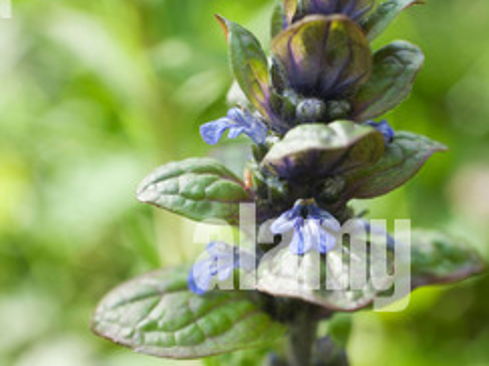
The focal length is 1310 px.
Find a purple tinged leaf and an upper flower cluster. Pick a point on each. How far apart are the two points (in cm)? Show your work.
Purple tinged leaf: pixel (324, 151), depth: about 21.2 cm
Upper flower cluster: pixel (320, 83), depth: about 21.2 cm
Difference in the image plane: about 1.1 cm
Depth difference = 21.2 - 21.2 = 0.0 cm
Straight-line distance = sqrt(difference in the image plane^2 + depth difference^2) = sqrt(1.1^2 + 0.0^2) = 1.1 cm
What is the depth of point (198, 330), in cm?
21.9
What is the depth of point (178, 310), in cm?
22.1
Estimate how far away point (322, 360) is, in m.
0.236
